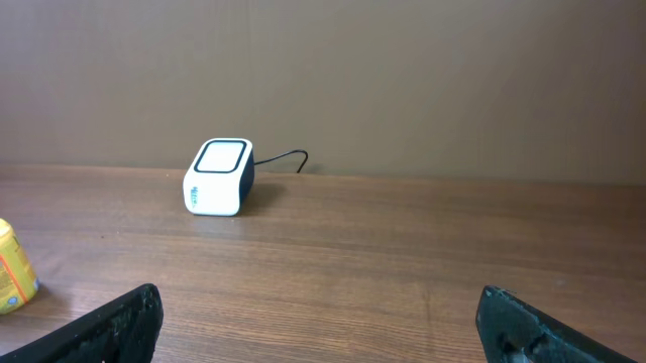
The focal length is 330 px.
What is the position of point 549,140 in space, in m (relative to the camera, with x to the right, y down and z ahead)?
(0.409, -0.071, 0.578)

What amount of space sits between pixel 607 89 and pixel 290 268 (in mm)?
585

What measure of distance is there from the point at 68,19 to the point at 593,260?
920mm

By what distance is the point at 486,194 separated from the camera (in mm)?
562

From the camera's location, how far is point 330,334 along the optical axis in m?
0.31

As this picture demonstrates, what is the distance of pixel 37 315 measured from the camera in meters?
0.34

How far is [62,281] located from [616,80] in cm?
84.3

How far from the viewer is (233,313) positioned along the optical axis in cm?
33.4

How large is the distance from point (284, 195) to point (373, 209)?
157 mm

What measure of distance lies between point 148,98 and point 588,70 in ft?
2.58

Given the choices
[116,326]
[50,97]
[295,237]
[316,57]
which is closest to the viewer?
[116,326]

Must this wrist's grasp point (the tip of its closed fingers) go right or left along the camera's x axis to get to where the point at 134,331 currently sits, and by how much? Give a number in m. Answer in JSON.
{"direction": "left", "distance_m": 0.046}

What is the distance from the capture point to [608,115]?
548 mm

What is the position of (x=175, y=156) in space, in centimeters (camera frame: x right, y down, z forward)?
(-30.7, -5.0, 69.3)

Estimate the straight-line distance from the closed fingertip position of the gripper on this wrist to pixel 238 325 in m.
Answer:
0.26

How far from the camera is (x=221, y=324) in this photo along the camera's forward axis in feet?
1.05

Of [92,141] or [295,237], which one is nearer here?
[295,237]

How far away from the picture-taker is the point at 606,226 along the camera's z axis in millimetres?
466

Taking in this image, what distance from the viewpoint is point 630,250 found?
1.361 feet

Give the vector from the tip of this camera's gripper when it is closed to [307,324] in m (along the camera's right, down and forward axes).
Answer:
(-0.012, 0.106, 0.224)

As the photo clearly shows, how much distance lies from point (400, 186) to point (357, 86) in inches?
7.69

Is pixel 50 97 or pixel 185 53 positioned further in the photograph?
pixel 50 97

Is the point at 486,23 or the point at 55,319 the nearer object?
the point at 55,319

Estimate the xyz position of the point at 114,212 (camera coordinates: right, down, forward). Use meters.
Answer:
(-0.333, 0.052, 0.527)

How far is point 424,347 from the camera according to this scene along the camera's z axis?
11.55 inches

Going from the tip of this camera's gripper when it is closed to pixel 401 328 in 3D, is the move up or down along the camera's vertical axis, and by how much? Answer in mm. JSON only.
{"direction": "down", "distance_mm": 107}

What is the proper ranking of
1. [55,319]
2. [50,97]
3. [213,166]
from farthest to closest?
1. [50,97]
2. [213,166]
3. [55,319]
